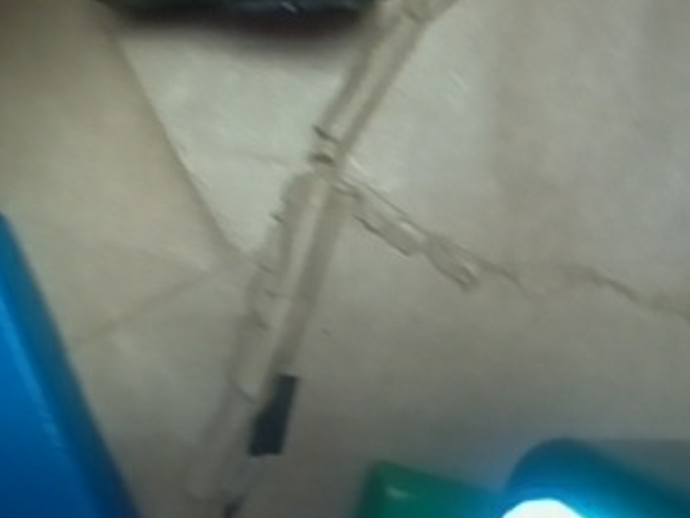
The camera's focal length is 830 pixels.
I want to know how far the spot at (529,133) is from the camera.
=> That's 142 millimeters.
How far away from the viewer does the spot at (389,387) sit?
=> Approximately 142 millimeters.
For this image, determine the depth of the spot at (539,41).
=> Around 141 millimeters.
